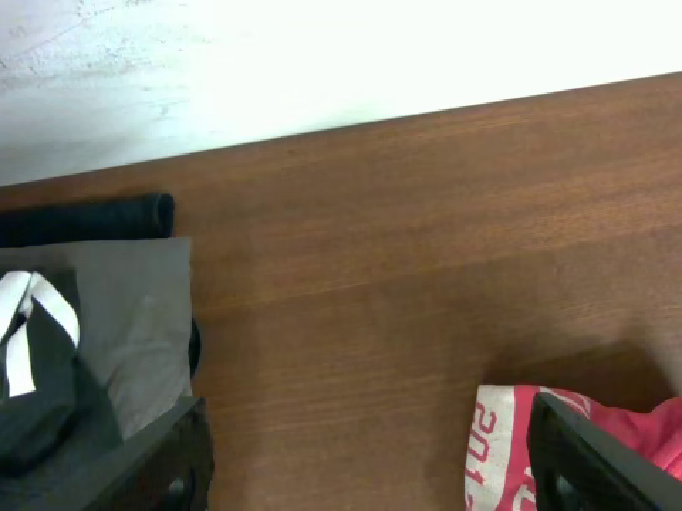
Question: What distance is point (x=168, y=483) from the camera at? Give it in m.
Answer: around 0.079 m

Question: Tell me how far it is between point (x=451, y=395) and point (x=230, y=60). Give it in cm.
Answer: around 29.6 cm

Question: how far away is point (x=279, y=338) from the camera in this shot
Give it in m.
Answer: around 0.379 m

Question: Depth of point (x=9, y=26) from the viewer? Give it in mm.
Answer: around 272 mm

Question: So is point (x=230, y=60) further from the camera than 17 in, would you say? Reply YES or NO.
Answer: NO

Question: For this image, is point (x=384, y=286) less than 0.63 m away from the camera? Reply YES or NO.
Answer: YES

